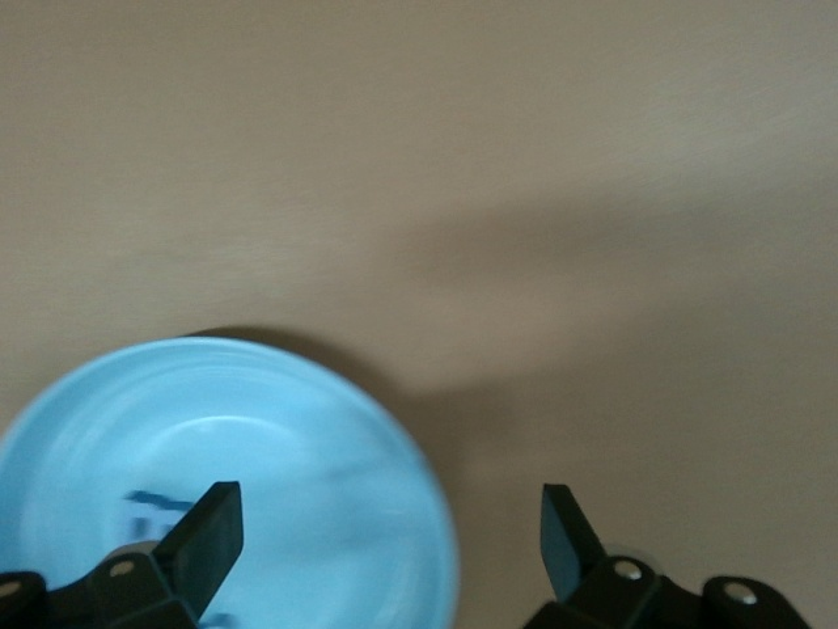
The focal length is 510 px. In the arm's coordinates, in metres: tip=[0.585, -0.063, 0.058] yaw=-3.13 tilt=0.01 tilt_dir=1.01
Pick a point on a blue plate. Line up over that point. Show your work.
Blue plate: at (350, 547)
Where the gripper would land: (399, 459)
Error right in the image ≈ -0.025 m
Error up in the image ≈ -0.048 m
Image right, in the arm's axes = (cos(yaw), sin(yaw)) = (cos(-3.13), sin(-3.13)) = (-1.000, -0.012)
Image up, in the arm's axes = (-sin(yaw), cos(yaw)) = (0.012, -1.000)
Move = error right × image right + error up × image up = -0.025 × (-1.000, -0.012) + (-0.048) × (0.012, -1.000) = (0.024, 0.048) m
Target = tip + move = (0.585, -0.063) + (0.024, 0.048) = (0.609, -0.015) m
Length of the move = √(0.024² + 0.048²) = 0.054 m
Lined up already (within 0.02 m)? 0.054 ≥ 0.02, so no
